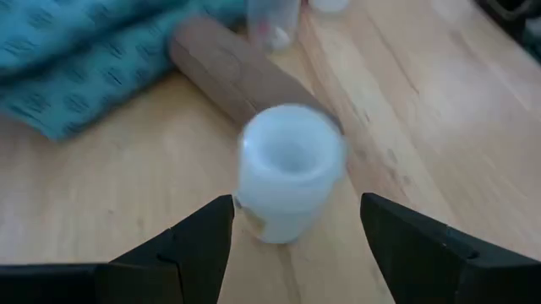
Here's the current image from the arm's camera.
The off-center distance of the small white-capped vial at column 288, row 169 from the gripper centerline is 0.5 centimetres left.
From the hand camera's perspective, the small white-capped vial at column 288, row 169 is offset from the gripper centerline by 2.2 centimetres up.
